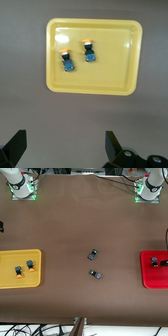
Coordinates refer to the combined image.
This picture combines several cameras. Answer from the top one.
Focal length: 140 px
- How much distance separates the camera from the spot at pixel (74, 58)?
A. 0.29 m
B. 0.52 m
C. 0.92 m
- B. 0.52 m
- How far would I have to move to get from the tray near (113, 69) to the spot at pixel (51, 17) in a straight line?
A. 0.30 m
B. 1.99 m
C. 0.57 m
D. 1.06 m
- A. 0.30 m
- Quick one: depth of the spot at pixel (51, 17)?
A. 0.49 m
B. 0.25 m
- A. 0.49 m
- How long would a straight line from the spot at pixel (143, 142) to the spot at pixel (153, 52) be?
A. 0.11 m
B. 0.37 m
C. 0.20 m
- B. 0.37 m
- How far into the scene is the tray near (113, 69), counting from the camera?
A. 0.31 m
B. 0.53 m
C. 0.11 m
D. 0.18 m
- B. 0.53 m
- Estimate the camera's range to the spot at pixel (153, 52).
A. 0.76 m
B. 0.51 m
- B. 0.51 m
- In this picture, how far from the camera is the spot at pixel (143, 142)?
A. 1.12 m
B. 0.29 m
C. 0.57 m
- C. 0.57 m
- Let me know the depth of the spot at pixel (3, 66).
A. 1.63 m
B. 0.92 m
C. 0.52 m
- C. 0.52 m
